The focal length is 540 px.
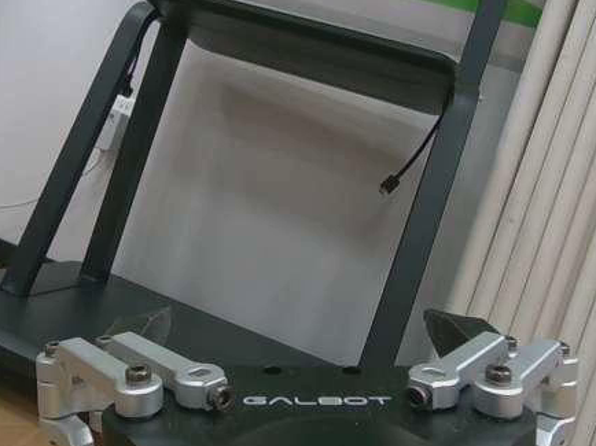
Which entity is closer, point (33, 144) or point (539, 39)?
point (539, 39)

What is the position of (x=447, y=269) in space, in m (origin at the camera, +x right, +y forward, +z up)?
(0.263, 0.973, -0.082)

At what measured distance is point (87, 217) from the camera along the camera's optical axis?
1.09 m

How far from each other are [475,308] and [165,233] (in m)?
0.59

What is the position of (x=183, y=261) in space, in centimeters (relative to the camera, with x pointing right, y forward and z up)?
(-22.9, 106.8, -7.6)

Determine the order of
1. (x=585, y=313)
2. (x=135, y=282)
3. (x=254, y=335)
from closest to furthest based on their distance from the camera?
(x=585, y=313)
(x=254, y=335)
(x=135, y=282)

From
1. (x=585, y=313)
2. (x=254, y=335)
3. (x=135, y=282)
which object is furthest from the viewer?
(x=135, y=282)

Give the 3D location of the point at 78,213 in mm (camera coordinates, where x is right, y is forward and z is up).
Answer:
(-456, 1097, 20)

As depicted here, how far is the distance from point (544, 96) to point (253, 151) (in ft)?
1.69

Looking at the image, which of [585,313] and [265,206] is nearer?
[585,313]

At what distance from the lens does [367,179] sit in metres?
1.01

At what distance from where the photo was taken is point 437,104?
86.7cm

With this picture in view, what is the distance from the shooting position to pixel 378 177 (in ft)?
3.31

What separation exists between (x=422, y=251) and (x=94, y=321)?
0.48 meters

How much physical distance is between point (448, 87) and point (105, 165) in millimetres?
696

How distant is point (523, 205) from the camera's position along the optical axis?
834mm

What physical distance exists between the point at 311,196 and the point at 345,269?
0.15 m

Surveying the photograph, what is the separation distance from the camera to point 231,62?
3.435ft

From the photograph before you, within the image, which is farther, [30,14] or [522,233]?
[30,14]

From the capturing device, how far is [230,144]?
1.05 metres

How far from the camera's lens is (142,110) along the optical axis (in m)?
0.94

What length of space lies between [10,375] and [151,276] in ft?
1.26

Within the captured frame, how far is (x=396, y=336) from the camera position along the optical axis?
687 mm
